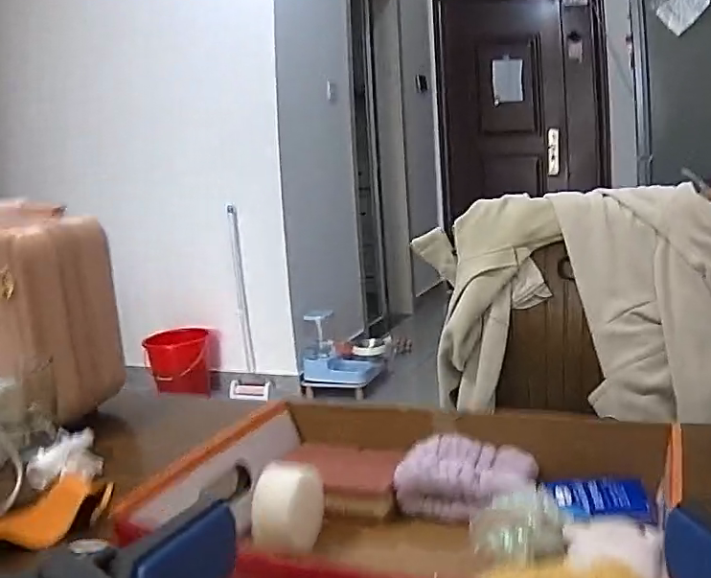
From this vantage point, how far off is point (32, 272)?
Approximately 0.697m.
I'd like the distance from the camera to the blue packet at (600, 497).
Approximately 0.458m.
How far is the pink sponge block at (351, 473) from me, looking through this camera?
Approximately 0.530m.
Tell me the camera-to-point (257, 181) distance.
Approximately 2.991m.
